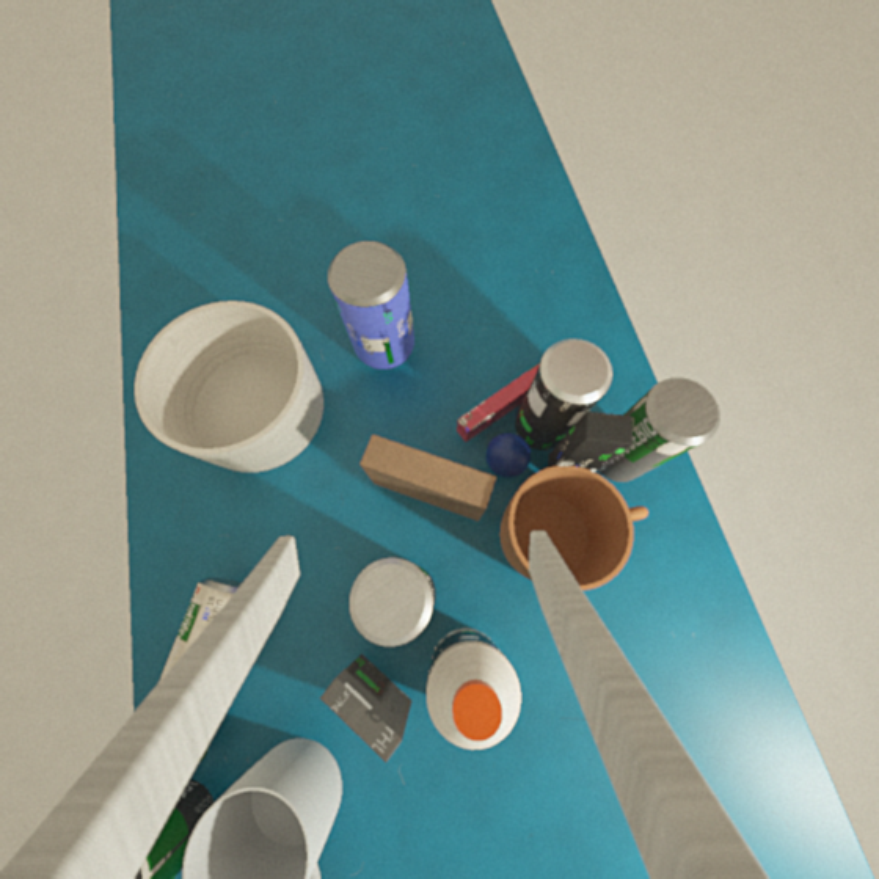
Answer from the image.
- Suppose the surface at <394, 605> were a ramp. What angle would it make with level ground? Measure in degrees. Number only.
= 0
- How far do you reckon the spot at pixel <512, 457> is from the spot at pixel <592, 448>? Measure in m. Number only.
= 0.083
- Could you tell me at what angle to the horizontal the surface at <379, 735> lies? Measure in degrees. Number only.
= 1
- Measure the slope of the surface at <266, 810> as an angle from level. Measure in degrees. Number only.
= 0
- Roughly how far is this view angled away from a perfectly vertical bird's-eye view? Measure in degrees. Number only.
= 17
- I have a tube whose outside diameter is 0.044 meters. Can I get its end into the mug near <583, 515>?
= yes
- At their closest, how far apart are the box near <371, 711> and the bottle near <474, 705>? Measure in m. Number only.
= 0.022
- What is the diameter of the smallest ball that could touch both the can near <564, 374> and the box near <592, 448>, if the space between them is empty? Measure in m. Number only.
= 0.005
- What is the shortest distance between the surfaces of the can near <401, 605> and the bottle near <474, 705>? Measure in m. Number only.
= 0.023
